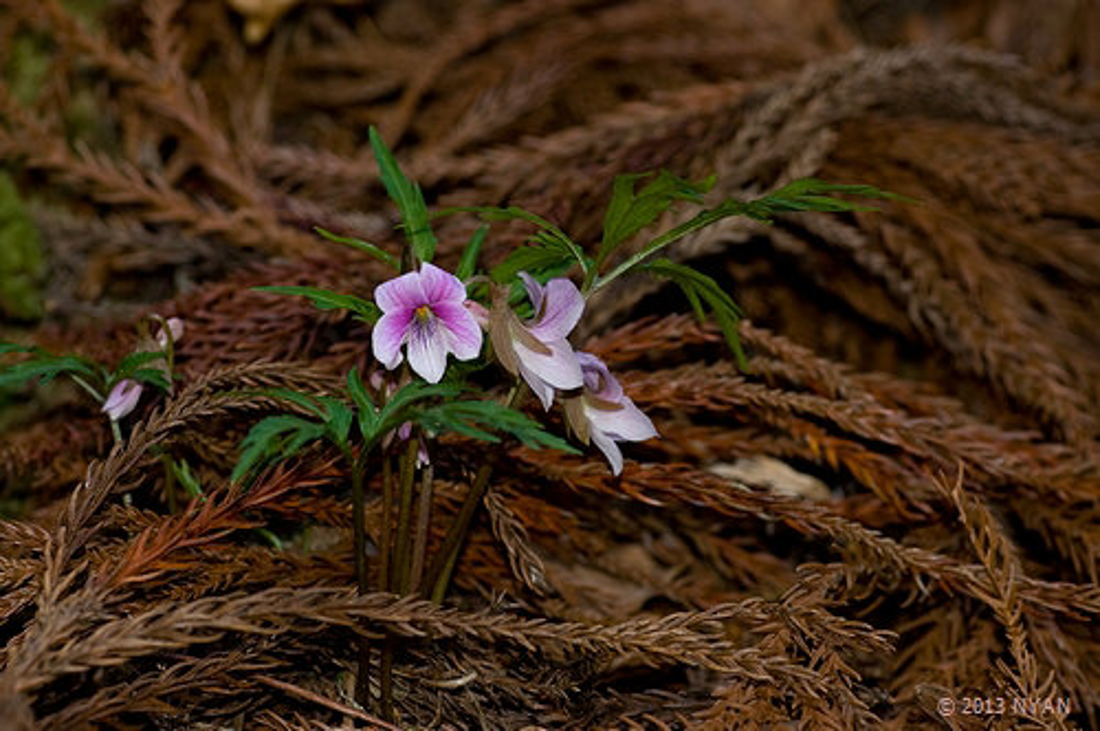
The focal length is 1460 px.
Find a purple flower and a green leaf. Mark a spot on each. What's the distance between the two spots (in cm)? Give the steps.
Purple flower: at (540, 337), depth ~ 24.4 cm
Green leaf: at (760, 212), depth ~ 25.0 cm
Difference in the image plane ~ 4.3 cm
Depth difference = 25.0 - 24.4 = 0.6 cm
Distance = sqrt(difference in the image plane**2 + depth difference**2) = sqrt(4.3**2 + 0.6**2) = 4.3 cm
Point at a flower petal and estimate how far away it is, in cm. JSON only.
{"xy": [551, 364], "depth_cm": 24.2}
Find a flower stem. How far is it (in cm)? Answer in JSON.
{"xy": [359, 566], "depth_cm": 25.8}
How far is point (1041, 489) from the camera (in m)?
0.31
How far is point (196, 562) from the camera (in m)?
0.26
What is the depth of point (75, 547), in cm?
25.1
